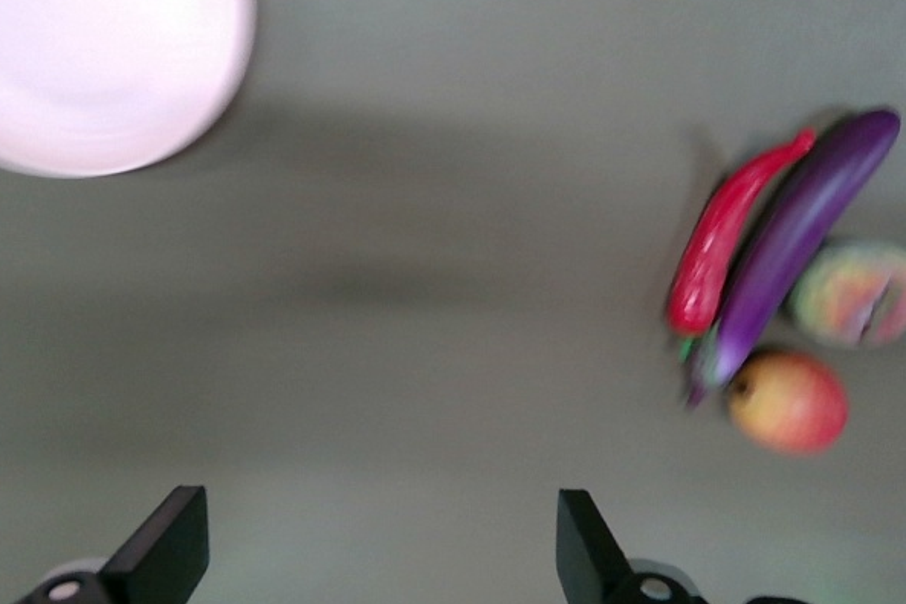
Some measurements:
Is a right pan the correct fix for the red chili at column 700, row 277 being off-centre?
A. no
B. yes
B
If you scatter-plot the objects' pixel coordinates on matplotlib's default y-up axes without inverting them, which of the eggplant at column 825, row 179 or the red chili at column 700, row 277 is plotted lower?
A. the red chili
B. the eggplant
B
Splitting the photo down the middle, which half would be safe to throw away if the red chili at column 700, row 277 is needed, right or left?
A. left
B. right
A
